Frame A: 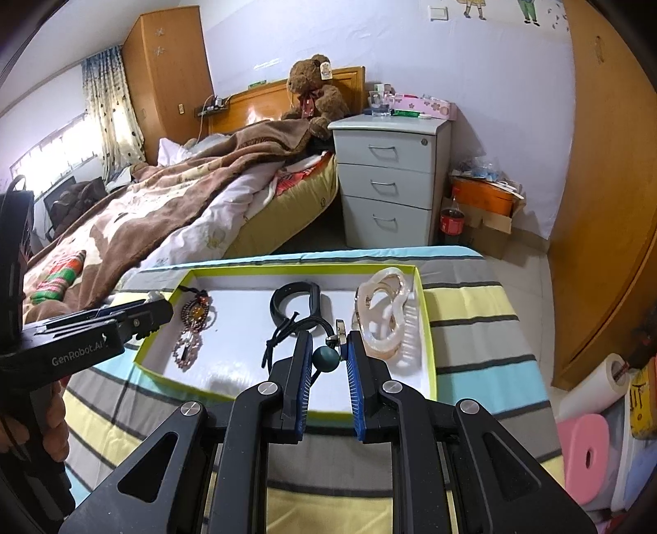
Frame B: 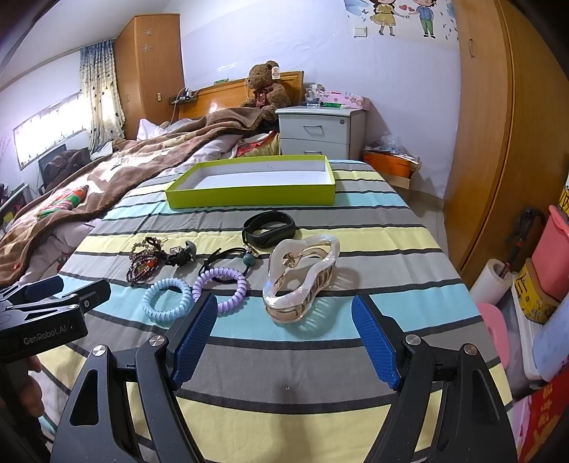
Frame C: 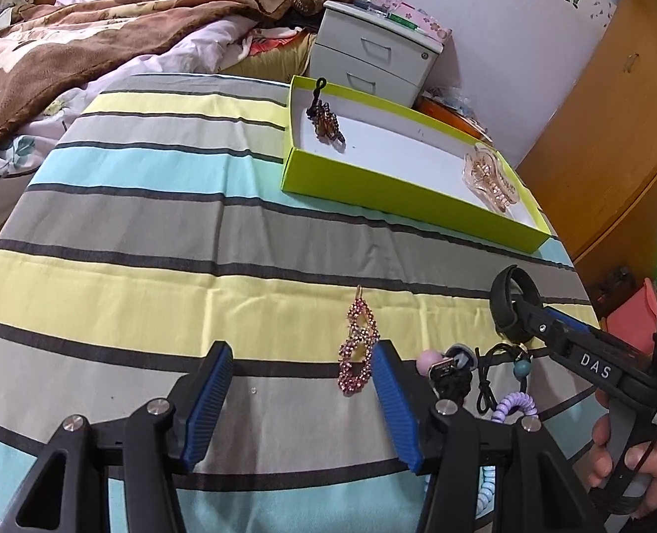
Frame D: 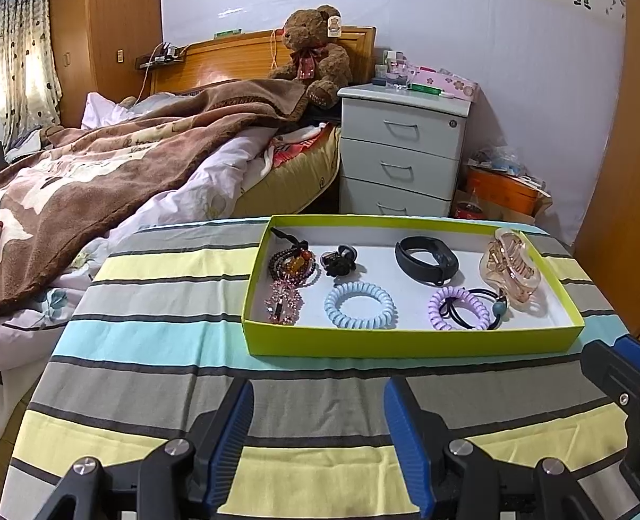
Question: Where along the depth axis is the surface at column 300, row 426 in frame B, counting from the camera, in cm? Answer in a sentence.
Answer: Relative to the camera, the surface at column 300, row 426 in frame B sits at a depth of 10.0 cm.

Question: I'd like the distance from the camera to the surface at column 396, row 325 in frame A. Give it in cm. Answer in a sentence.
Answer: The surface at column 396, row 325 in frame A has a depth from the camera of 19.0 cm.

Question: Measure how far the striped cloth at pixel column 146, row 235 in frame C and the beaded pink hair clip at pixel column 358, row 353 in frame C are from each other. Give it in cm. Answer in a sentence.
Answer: The 3D distance between the striped cloth at pixel column 146, row 235 in frame C and the beaded pink hair clip at pixel column 358, row 353 in frame C comes to 12.7 cm.

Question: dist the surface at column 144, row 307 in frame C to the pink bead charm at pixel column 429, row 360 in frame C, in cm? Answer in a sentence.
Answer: The Euclidean distance from the surface at column 144, row 307 in frame C to the pink bead charm at pixel column 429, row 360 in frame C measures 14.3 cm.

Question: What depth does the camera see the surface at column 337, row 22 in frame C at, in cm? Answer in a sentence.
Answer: The range from the camera to the surface at column 337, row 22 in frame C is 72.9 cm.

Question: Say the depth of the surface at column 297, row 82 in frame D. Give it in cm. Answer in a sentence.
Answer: From the lens, the surface at column 297, row 82 in frame D is about 106.7 cm away.

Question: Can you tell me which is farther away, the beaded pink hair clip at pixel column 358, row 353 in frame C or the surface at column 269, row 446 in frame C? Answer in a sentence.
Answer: As for the beaded pink hair clip at pixel column 358, row 353 in frame C and the surface at column 269, row 446 in frame C, the farther away is the beaded pink hair clip at pixel column 358, row 353 in frame C.

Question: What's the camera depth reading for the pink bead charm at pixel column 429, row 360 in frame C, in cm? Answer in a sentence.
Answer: The pink bead charm at pixel column 429, row 360 in frame C is at a depth of 14.8 cm.

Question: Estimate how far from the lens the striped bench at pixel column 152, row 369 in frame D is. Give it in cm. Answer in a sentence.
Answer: From the lens, the striped bench at pixel column 152, row 369 in frame D is about 20.4 cm away.

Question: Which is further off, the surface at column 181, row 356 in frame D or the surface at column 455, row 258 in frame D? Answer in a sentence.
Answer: Comparing how far the surface at column 181, row 356 in frame D and the surface at column 455, row 258 in frame D are from the camera, the farther is the surface at column 455, row 258 in frame D.

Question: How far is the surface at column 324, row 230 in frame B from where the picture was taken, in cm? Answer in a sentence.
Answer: The surface at column 324, row 230 in frame B sits 26.3 cm from the camera.

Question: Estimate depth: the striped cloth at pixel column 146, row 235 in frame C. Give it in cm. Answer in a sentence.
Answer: The range from the camera to the striped cloth at pixel column 146, row 235 in frame C is 14.2 cm.

